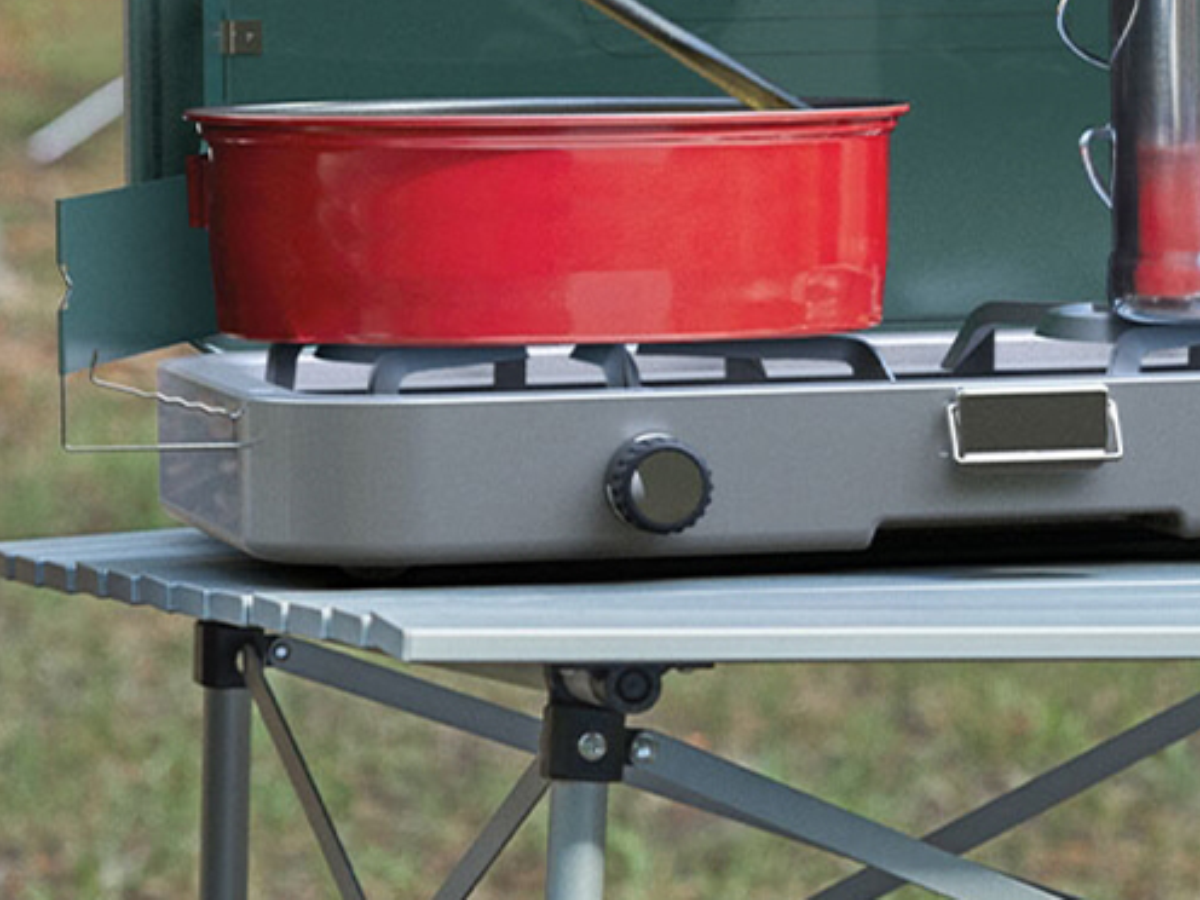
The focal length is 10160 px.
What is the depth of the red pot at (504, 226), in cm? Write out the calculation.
Endpoints: (196, 226), (888, 226)
True size: about 25.4 cm
Size in the image = 888 - 196 = 692 px
Depth = focal length * true size / size in the image = 10160 * 25.4 / 692 = 372.9 cm
